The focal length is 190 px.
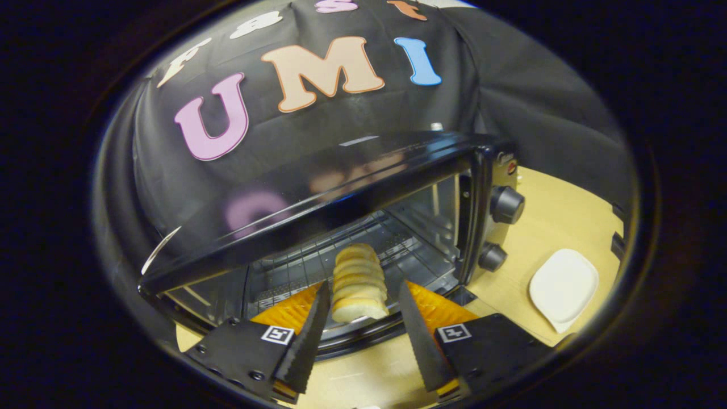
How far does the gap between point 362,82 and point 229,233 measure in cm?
61.4

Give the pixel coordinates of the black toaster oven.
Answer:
(318, 182)

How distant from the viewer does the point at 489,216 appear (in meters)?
0.126

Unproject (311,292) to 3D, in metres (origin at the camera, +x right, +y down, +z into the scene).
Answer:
(-0.040, 0.066, 0.118)

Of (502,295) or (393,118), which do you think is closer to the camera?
(502,295)

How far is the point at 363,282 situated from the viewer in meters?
0.141

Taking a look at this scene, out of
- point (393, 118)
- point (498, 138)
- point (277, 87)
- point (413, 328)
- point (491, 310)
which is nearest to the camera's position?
point (413, 328)

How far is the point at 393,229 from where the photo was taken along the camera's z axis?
272 mm

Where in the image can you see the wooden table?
(545, 221)

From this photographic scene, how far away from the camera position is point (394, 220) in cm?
28.4

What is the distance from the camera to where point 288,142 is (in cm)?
47.0

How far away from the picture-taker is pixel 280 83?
36.5 cm

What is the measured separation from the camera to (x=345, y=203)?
71 millimetres

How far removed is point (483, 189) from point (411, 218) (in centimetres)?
12.6

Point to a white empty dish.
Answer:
(563, 289)

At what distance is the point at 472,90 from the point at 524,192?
690 mm

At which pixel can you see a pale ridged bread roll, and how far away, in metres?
[358,281], 0.142 metres

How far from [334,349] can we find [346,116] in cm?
60.9

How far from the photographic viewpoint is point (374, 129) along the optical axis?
1.790ft

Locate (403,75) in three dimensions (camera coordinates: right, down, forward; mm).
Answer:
(128, -554, 470)

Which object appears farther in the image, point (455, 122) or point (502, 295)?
point (455, 122)
